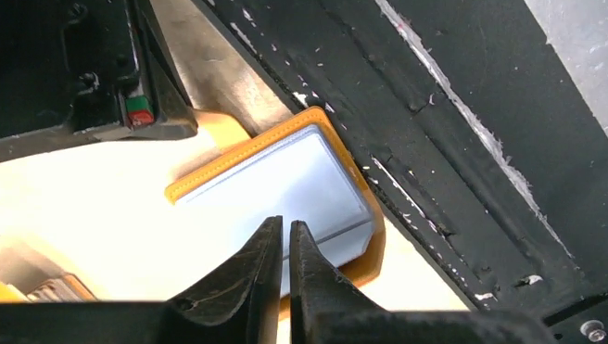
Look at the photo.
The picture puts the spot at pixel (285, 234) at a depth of 23.0cm.
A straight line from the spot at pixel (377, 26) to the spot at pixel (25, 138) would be 15.0cm long.
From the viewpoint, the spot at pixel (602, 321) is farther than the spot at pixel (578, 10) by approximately 7.4cm.
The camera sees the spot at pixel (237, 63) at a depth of 20.4cm.
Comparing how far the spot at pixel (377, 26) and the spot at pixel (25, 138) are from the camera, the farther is the spot at pixel (377, 26).
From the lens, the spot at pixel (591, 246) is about 22.8cm away.
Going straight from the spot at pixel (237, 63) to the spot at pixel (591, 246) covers 22.5cm.
